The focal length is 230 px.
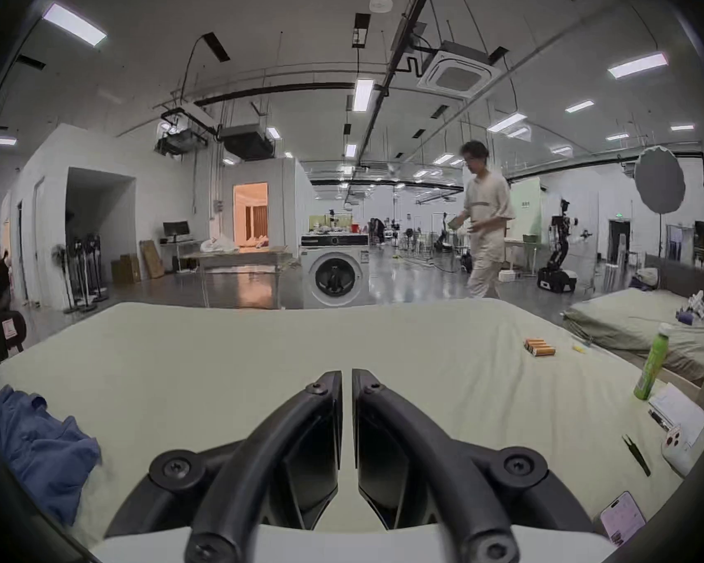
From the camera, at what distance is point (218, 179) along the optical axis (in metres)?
5.671

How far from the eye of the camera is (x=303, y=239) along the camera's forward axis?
6.276 feet

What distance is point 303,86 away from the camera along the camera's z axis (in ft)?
10.978

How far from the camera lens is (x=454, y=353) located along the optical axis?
22.41 inches

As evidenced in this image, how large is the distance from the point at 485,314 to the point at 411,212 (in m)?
7.330

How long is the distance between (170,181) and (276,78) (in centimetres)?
386.3

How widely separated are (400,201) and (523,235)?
446.8 centimetres

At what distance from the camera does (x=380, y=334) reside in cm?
70.7

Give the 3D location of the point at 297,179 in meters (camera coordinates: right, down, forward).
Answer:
(-1.636, -3.021, 6.440)

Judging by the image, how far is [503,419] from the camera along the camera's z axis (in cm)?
31.7

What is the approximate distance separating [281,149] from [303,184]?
237.1cm

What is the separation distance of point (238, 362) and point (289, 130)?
367.07 inches

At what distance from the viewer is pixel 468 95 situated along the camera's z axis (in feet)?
8.993

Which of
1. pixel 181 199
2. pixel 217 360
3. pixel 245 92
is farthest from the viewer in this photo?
pixel 181 199

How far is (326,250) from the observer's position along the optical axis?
192.7cm

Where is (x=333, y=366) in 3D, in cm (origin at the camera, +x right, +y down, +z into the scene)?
(-4.5, 20.4, 54.0)

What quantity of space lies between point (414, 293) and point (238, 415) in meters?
3.093

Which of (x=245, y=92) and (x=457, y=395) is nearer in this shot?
(x=457, y=395)

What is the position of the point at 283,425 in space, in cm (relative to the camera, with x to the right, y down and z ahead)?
(-2.8, 5.9, 8.2)

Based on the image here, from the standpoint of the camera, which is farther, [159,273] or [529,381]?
[159,273]

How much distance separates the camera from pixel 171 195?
4630 mm

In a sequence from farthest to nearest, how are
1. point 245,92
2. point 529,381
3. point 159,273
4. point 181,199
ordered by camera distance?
point 181,199, point 159,273, point 245,92, point 529,381

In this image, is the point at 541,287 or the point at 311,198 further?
the point at 311,198
